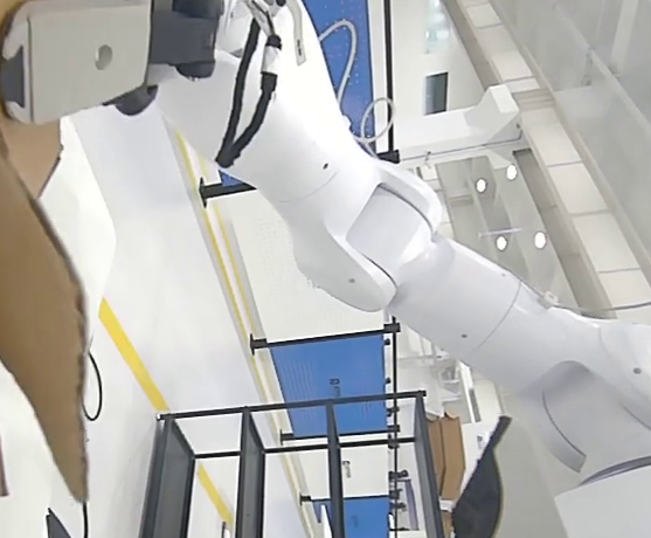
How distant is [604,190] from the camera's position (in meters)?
5.521

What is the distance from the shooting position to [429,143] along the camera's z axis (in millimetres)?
6140

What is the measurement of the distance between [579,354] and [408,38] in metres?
6.353

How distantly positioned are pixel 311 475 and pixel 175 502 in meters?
2.052

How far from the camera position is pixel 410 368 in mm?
4578

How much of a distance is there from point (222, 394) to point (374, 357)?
3.906 feet

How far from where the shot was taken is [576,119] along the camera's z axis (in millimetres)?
5852

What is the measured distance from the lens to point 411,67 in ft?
21.009

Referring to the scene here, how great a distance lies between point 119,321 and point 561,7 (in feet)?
17.789

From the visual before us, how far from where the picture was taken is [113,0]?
0.442 ft

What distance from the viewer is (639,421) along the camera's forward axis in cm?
52.1

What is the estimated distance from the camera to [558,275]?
580.4 centimetres

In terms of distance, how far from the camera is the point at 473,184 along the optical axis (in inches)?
245.21

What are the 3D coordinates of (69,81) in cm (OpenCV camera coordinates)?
(-5.4, -4.1, 12.2)

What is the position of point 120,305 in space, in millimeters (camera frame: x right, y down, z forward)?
(-774, 125, 2081)

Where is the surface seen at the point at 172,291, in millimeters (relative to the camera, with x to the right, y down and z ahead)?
(-736, 97, 2703)

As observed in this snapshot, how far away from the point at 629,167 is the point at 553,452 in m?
5.334

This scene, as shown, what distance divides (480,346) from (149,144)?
246.8 centimetres
